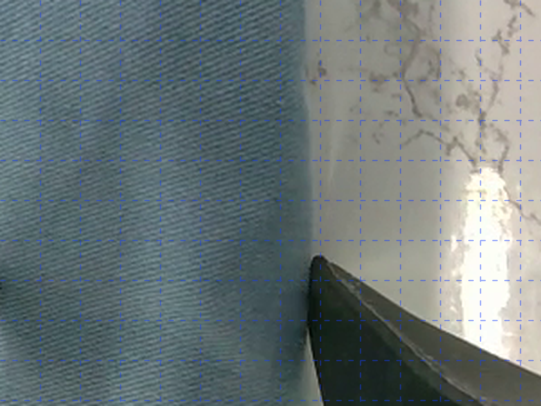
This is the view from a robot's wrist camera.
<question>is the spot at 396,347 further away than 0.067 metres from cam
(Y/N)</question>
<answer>Y</answer>
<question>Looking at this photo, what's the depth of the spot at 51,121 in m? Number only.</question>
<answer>0.133</answer>
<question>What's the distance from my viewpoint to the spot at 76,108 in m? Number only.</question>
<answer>0.132</answer>
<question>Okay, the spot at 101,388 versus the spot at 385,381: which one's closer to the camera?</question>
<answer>spot at 385,381</answer>
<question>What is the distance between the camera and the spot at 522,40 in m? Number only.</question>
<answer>0.144</answer>
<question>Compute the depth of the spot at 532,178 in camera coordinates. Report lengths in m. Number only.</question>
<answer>0.151</answer>
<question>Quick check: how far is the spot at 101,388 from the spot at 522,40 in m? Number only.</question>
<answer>0.109</answer>
